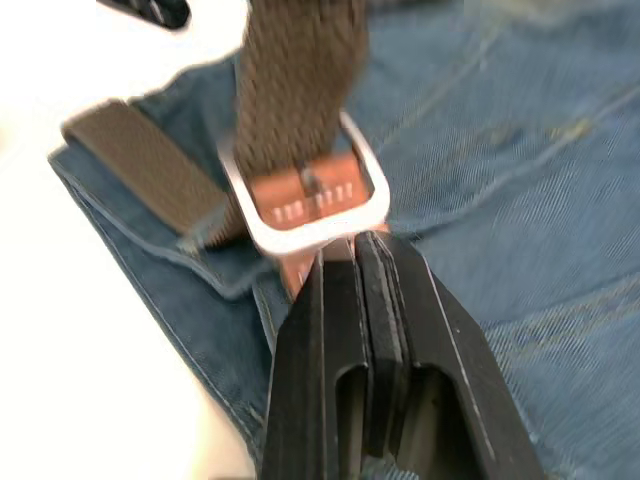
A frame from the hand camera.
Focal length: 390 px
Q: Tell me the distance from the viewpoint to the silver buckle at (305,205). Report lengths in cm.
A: About 11.0 centimetres.
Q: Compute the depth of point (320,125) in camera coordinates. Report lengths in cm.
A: About 10.9 centimetres.
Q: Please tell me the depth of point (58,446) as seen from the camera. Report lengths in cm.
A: Somewhere near 14.5 centimetres.
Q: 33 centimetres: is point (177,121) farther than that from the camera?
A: Nope.
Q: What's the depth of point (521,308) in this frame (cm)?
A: Depth: 15.2 centimetres.
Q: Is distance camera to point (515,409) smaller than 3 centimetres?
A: Nope.
